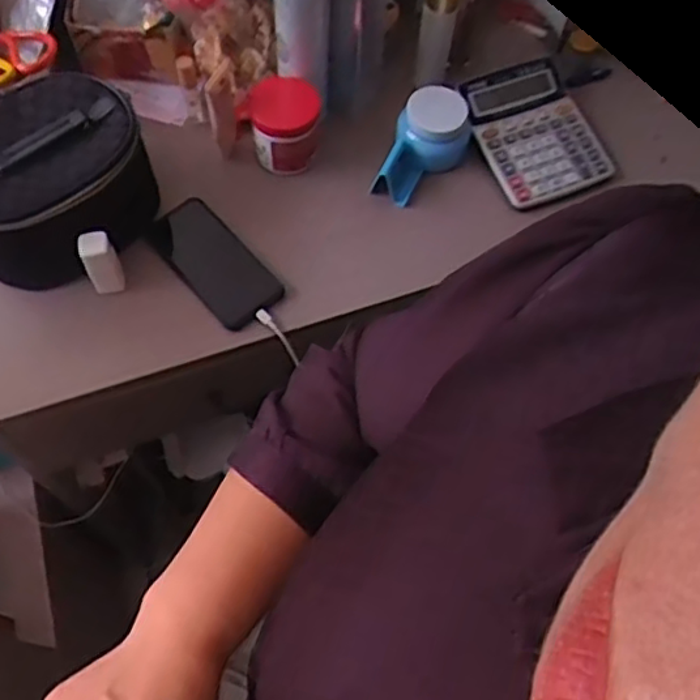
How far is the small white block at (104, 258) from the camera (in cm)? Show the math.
Edges: (89, 232), (114, 293)
Physical span ≈ 6.9 cm
Span in pixels = √((114 − 89)² + (293 − 232)²) = 66 px
Focal length ≈ 740 px
Depth = focal length × physical span ÷ span in pixels = 740 × 6.9 ÷ 66 = 77.4 cm
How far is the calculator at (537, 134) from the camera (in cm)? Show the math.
Edges: (503, 68), (567, 196)
Physical span ≈ 16.9 cm
Span in pixels = √((567 − 503)² + (196 − 68)²) = 143 px
Depth = focal length × physical span ÷ span in pixels = 740 × 16.9 ÷ 143 = 87.5 cm
